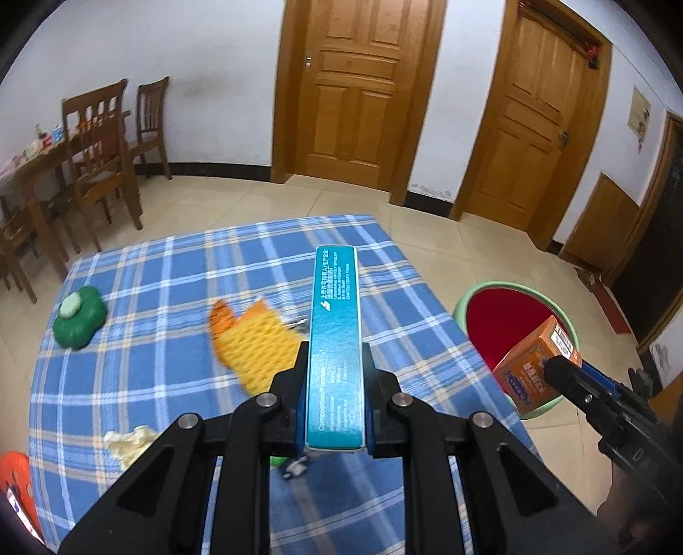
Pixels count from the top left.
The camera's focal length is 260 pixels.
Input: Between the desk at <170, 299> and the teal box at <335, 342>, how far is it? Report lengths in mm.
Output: 269mm
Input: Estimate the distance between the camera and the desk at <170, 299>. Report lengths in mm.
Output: 271mm
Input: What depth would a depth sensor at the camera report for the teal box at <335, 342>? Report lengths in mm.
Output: 91mm
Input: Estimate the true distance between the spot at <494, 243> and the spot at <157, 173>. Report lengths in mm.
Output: 2859mm
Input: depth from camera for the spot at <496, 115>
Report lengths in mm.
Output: 1189mm
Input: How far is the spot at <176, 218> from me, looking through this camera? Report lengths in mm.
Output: 1380mm
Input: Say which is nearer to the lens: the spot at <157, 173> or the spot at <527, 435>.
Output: the spot at <527, 435>
